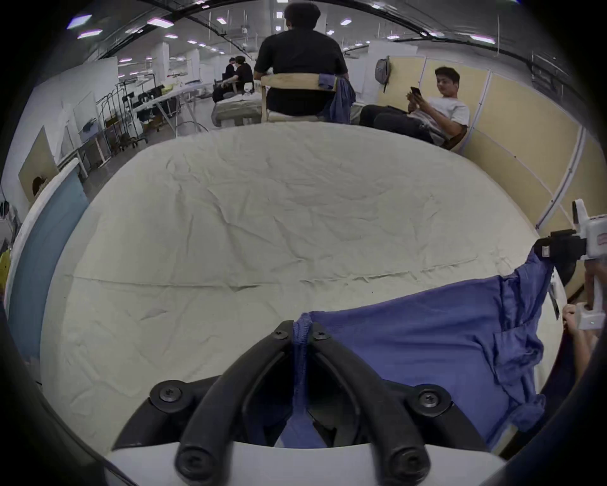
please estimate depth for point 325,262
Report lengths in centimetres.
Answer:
Roughly 24.0cm from the viewpoint.
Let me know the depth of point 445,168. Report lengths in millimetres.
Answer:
Point 445,168 sits about 534mm away.
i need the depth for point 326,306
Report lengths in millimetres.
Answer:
202mm from the camera.
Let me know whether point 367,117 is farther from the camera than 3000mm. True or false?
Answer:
False
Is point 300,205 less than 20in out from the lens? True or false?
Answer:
True
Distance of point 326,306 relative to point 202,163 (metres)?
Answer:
Straight line: 0.457m.
